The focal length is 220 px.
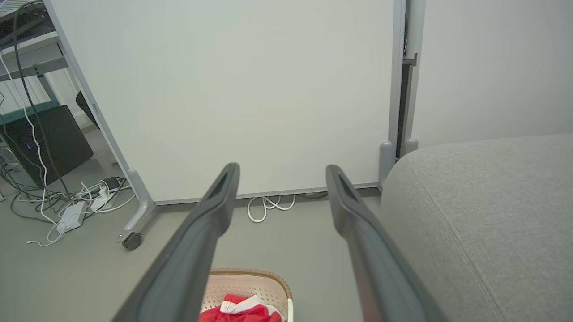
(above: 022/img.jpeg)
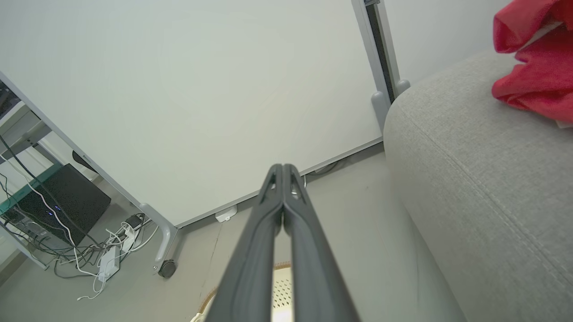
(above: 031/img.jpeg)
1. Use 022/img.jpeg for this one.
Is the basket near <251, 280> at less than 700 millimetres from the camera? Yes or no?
Yes.
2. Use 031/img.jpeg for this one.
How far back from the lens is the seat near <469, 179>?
Approximately 227 millimetres.
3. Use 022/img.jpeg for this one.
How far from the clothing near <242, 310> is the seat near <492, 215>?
Approximately 476 millimetres.
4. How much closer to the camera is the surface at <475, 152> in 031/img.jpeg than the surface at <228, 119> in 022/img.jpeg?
492 millimetres.
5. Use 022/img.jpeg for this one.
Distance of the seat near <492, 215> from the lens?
Approximately 260 millimetres.
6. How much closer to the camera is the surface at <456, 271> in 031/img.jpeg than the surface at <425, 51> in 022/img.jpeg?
320 millimetres.
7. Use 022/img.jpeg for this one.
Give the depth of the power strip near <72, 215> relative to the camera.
Approximately 1038 millimetres.
